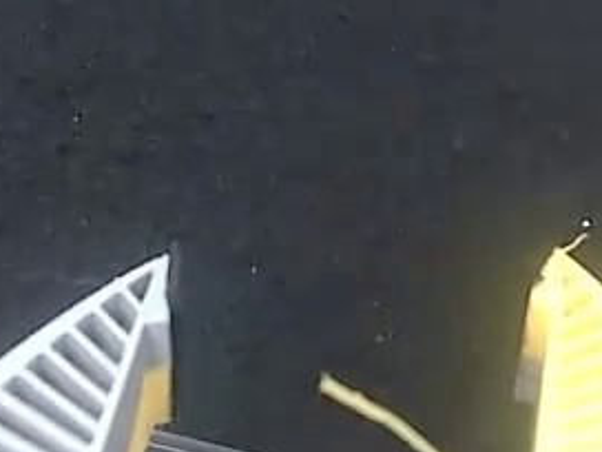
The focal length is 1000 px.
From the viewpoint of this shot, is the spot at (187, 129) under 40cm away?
yes
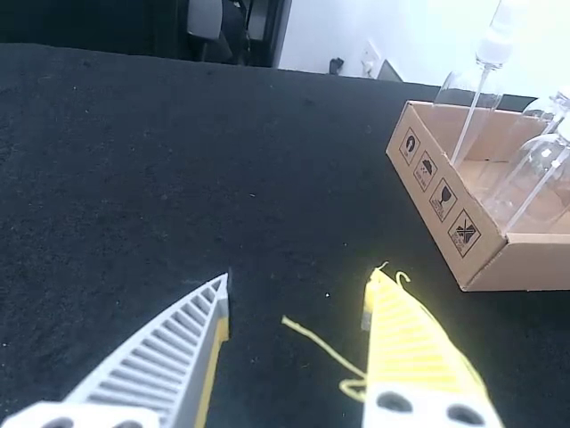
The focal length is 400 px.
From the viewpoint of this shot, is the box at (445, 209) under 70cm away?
yes
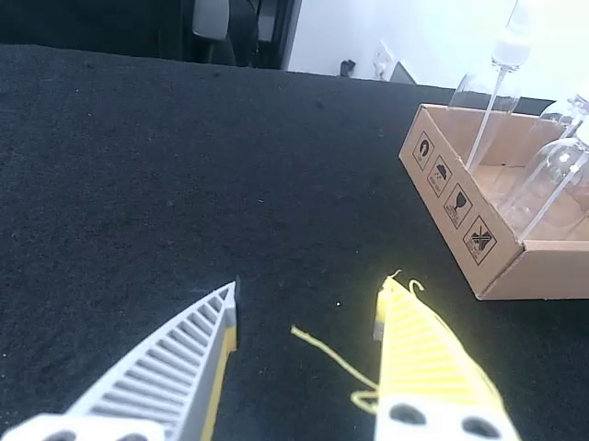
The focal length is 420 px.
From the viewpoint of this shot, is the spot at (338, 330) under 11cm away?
no
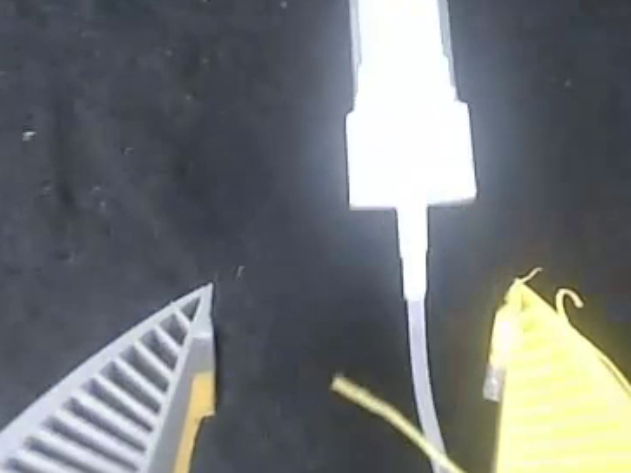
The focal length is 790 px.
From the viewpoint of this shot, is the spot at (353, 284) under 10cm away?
no
